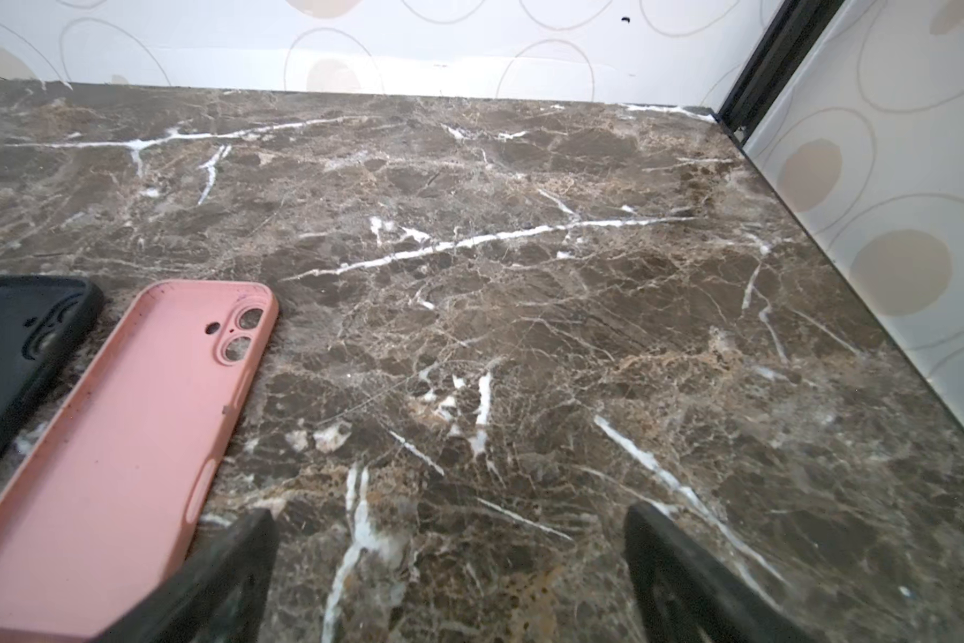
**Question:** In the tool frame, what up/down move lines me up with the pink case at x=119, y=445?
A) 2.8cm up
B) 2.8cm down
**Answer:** B) 2.8cm down

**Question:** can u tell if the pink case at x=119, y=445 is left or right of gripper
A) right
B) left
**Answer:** B) left

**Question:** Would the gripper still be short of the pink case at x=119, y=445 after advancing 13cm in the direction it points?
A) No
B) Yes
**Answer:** A) No

